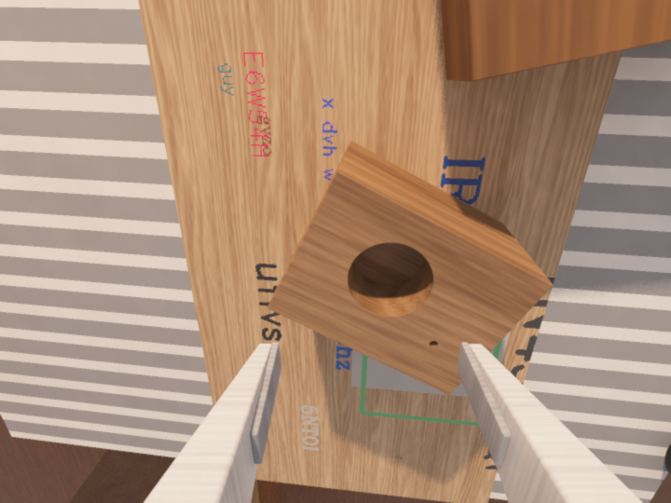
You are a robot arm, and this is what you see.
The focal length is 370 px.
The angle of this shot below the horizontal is 64 degrees.
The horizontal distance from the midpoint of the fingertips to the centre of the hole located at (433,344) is 1.5 inches.
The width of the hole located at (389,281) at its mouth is 1.5 inches.
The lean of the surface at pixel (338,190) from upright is 90 degrees.
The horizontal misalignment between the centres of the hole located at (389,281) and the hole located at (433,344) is 1.6 inches.
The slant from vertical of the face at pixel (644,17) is 90 degrees.
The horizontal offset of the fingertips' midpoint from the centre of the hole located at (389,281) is 0.5 inches.
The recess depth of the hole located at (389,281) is 1.2 inches.
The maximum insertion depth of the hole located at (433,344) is 0.2 inches.
